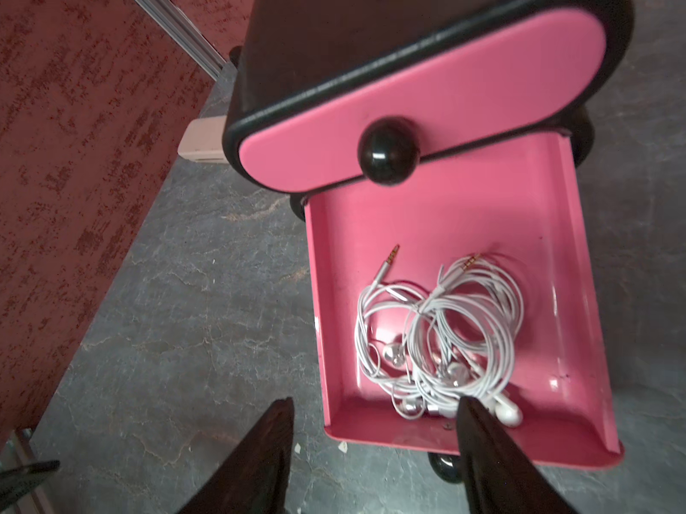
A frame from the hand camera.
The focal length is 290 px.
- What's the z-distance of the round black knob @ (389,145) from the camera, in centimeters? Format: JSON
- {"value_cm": 13.0}
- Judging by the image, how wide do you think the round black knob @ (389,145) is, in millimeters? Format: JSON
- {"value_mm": 28}
